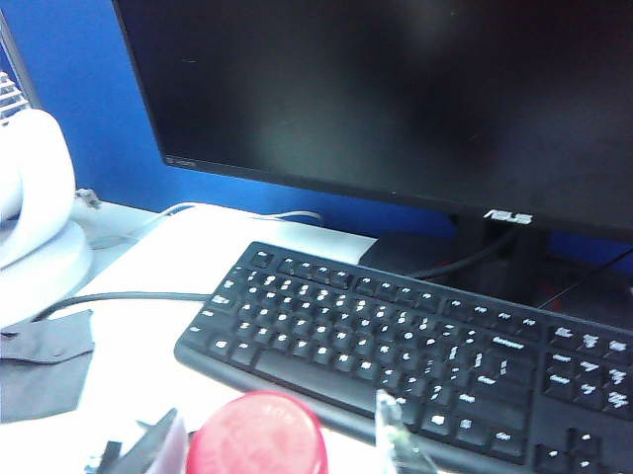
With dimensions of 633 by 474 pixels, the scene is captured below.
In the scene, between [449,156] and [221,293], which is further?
[221,293]

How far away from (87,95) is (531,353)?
620mm

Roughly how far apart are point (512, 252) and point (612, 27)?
191 millimetres

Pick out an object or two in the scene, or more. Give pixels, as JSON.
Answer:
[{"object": "cap", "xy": [258, 434]}]

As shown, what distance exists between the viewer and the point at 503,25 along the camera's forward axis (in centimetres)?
25.2

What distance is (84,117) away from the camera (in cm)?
64.5

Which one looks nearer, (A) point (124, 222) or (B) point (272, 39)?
(B) point (272, 39)

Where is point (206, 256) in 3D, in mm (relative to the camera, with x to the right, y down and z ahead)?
(-136, 24, 526)

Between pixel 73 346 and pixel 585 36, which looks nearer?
pixel 585 36

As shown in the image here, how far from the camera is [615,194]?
282 millimetres

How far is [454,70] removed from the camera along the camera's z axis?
0.276 metres

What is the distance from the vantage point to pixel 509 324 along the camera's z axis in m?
0.373

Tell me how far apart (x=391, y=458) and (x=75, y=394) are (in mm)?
375

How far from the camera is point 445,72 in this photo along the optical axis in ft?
0.914

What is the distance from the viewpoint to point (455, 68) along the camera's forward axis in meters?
0.275

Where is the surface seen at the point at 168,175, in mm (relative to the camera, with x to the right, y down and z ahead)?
(-218, -86, 640)

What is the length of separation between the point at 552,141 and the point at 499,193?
0.157 ft

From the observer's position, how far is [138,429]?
35.5cm
